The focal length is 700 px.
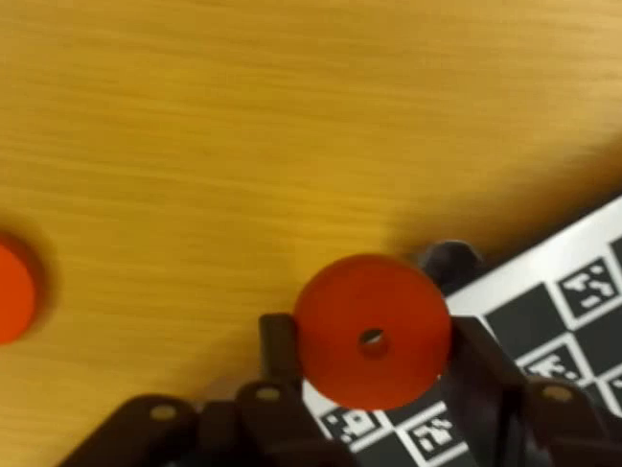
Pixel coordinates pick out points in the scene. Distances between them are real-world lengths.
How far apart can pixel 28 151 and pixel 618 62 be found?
0.175 meters

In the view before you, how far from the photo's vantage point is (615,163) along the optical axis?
0.737 ft

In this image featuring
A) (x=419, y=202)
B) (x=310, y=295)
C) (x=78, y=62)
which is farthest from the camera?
(x=419, y=202)

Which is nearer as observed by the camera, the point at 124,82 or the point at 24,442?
the point at 124,82

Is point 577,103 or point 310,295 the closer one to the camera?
point 310,295

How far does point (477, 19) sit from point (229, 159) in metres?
0.082

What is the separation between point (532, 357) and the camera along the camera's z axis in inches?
8.58

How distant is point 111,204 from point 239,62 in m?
0.057

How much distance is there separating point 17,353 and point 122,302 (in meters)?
0.039

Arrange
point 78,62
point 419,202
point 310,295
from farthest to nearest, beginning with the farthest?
1. point 419,202
2. point 78,62
3. point 310,295

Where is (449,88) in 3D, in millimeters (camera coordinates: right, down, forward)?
(40, -42, 213)

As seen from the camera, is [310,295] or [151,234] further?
[151,234]

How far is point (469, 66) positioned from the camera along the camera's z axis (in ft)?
0.696

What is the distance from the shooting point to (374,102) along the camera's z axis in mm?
212

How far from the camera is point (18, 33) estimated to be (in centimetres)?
19.6

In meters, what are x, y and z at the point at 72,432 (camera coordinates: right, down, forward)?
(-0.081, 0.068, 0.229)

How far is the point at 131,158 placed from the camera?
0.684 feet

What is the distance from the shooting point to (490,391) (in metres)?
0.142

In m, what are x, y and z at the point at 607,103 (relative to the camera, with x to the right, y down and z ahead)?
(0.087, -0.038, 0.220)

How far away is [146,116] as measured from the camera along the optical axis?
0.206 metres

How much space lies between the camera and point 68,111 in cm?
20.3

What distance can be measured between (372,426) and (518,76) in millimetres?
113

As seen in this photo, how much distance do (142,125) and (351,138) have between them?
0.062 metres
